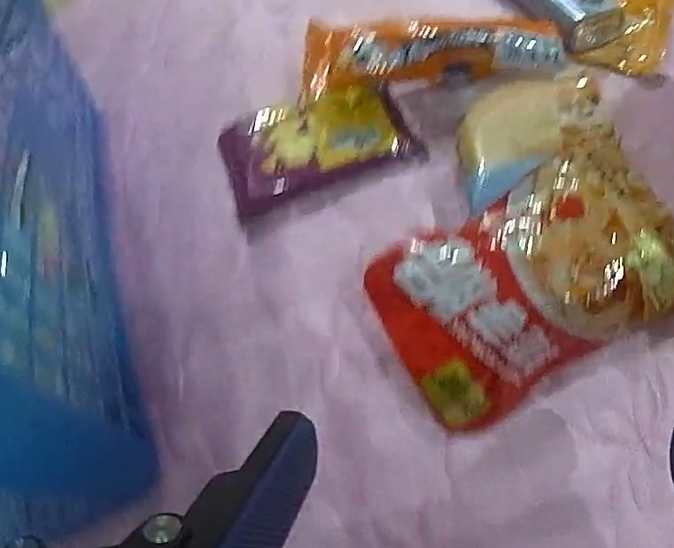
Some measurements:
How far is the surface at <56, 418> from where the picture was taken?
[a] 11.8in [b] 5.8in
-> b
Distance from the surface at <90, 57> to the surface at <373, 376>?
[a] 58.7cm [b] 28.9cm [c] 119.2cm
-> b
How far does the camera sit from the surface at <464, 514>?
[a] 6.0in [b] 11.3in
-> a
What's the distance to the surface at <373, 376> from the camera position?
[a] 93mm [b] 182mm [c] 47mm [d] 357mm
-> b
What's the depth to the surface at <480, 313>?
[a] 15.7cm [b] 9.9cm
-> a
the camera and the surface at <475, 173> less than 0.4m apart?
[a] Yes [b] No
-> a
